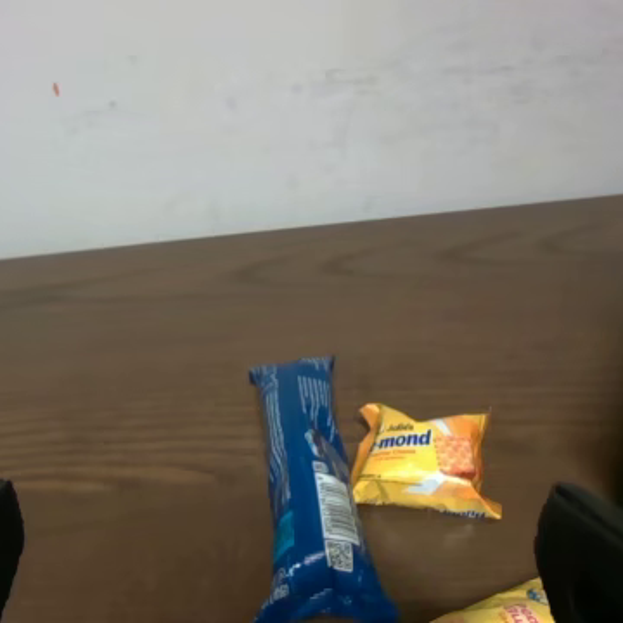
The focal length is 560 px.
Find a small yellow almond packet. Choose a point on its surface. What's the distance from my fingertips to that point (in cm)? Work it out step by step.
Where the fingertips would meet: pixel (268, 512), depth ≈ 9.5 cm
Small yellow almond packet: pixel (417, 461), depth ≈ 27.8 cm
Ahead = object depth - fingertip depth = 27.8 - 9.5 = 18.3 cm
Right of the fingertips ≈ 7.2 cm
Down from the fingertips ≈ 4.0 cm
Straight-line distance = √(ahead² + right² + down²) = √(18.3² + 7.2² + 4.0²) = 20.1 cm
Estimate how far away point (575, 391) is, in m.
0.348
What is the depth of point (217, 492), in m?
0.311
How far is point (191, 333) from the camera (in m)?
0.453
